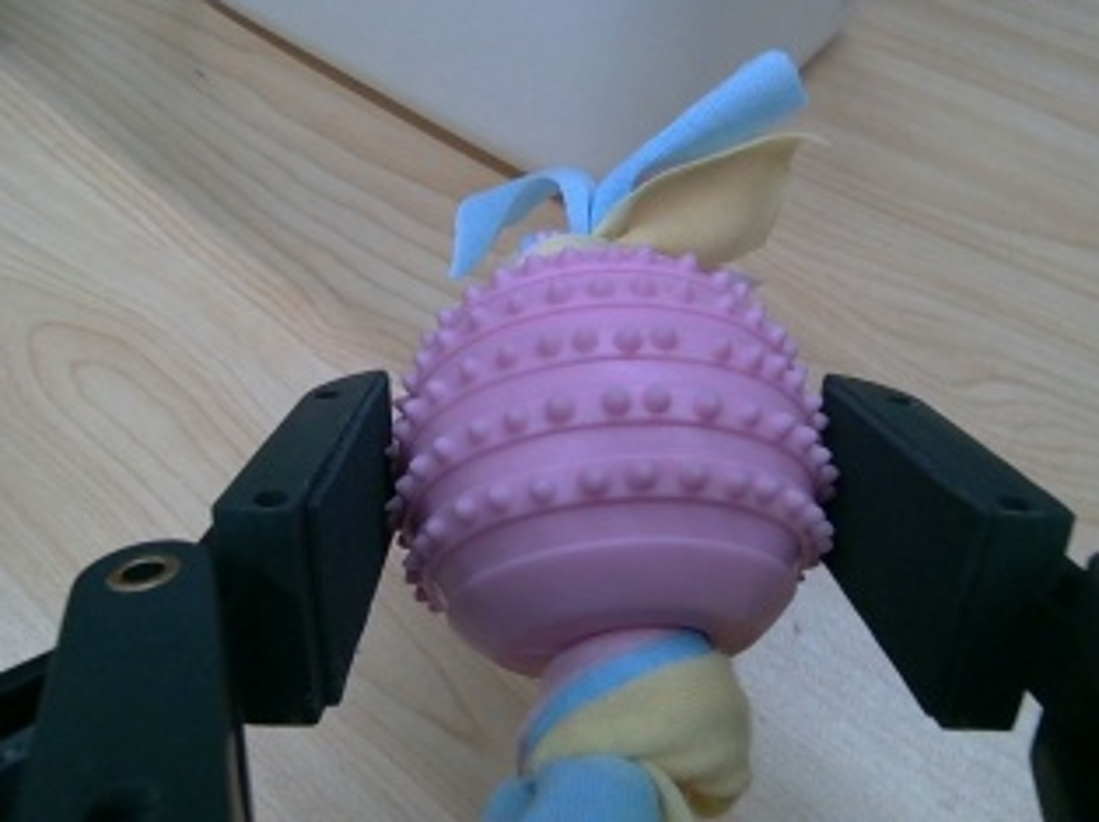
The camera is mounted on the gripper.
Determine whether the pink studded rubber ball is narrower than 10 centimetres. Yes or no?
Yes
